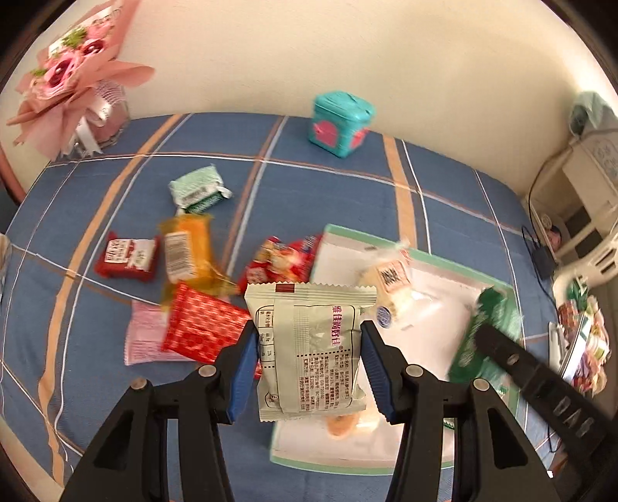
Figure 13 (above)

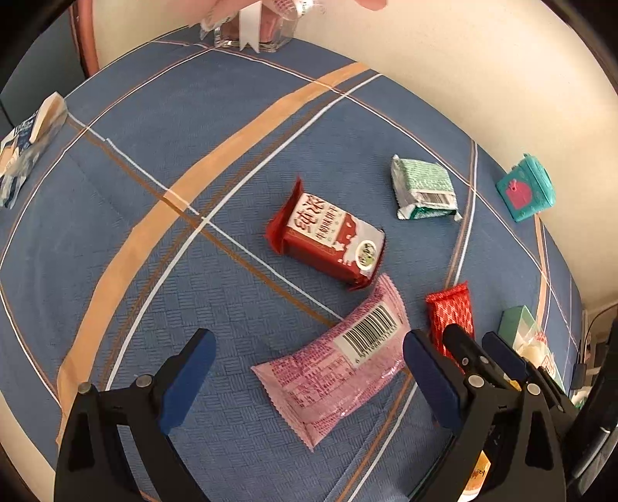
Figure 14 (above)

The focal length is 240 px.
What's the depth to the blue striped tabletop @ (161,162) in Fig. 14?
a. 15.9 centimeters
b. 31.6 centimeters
a

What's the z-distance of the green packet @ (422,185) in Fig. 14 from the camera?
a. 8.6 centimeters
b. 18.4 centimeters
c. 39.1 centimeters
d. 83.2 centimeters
b

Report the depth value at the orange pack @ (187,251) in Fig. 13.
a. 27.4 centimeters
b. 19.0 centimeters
b

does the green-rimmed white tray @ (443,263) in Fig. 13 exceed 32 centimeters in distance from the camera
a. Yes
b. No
b

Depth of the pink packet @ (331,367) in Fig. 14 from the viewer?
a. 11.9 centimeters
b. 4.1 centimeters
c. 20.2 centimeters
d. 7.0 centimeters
a

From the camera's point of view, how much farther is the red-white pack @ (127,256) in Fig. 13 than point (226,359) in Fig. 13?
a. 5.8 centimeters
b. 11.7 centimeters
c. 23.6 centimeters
b

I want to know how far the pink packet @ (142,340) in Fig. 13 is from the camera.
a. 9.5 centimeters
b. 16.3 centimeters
b

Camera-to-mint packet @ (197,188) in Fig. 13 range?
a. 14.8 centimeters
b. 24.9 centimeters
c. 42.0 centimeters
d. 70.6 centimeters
b

